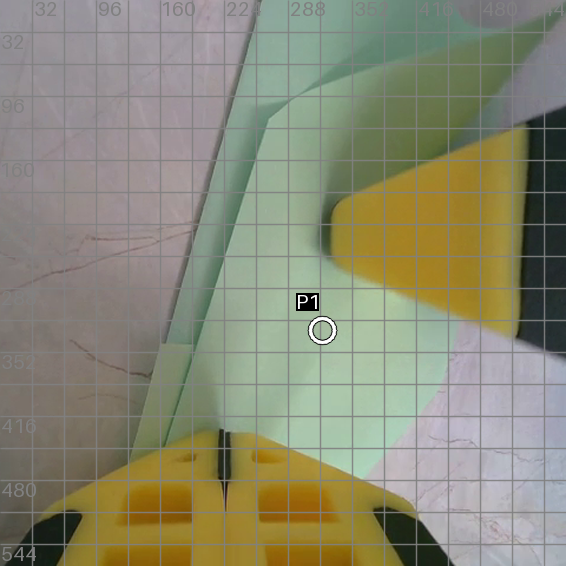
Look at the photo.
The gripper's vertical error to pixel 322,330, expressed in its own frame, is 1.4 cm up.
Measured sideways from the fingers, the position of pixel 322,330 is 2.3 cm to the right.
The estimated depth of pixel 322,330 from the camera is 10.9 cm.
